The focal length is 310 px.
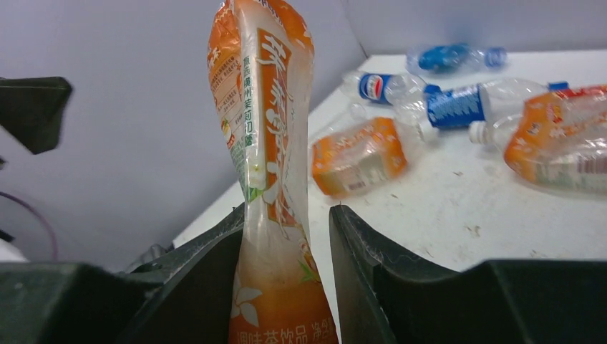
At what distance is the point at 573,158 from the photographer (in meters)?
0.302

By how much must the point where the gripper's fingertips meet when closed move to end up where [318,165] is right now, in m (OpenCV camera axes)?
(0.031, -0.027, 0.346)

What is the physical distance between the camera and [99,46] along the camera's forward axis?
58.0 centimetres

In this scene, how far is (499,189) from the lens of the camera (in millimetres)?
377

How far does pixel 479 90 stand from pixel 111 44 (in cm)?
64.5

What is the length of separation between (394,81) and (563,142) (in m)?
0.314

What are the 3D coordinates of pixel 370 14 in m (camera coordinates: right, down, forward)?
(0.168, -0.380, 0.749)

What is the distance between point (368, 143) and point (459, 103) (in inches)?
5.57

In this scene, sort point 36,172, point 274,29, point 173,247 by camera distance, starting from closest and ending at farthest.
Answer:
point 274,29, point 36,172, point 173,247

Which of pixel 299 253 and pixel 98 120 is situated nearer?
pixel 299 253

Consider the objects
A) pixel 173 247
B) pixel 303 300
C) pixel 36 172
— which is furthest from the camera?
pixel 173 247

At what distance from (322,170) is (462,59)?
0.348 meters

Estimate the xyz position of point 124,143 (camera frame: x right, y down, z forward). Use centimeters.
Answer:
(-37.1, -5.9, 64.8)

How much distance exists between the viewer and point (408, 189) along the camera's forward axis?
45.4 cm

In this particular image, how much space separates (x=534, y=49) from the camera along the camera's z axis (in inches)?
20.33

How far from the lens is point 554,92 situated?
0.367 meters

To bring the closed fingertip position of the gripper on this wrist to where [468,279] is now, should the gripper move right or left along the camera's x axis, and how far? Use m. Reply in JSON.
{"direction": "right", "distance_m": 0.022}

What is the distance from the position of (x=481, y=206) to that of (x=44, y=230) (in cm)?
78.5

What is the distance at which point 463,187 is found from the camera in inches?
16.04

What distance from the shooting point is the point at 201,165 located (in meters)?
0.742

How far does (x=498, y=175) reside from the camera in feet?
1.285

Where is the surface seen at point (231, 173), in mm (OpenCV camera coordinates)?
(-176, 4, 787)

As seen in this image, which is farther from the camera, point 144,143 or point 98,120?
point 144,143

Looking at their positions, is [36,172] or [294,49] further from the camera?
[36,172]

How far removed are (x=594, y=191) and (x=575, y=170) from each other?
0.116 feet

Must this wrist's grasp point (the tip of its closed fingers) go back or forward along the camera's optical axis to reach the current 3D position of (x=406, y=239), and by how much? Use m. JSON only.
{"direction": "forward", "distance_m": 0.249}

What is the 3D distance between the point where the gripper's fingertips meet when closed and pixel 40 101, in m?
0.218
